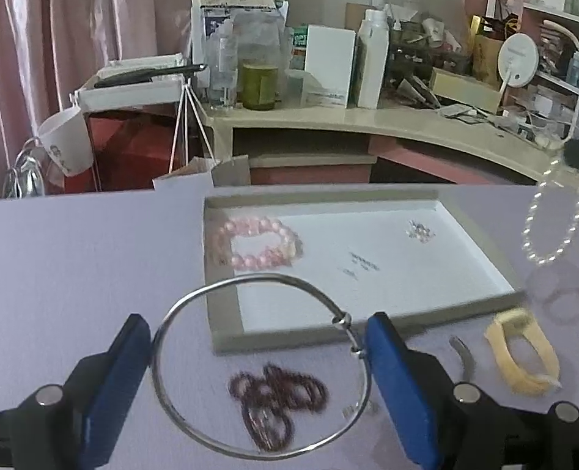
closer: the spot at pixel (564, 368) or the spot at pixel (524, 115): spot at pixel (564, 368)
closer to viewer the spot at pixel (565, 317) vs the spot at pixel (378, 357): spot at pixel (378, 357)
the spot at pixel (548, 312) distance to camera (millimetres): 326
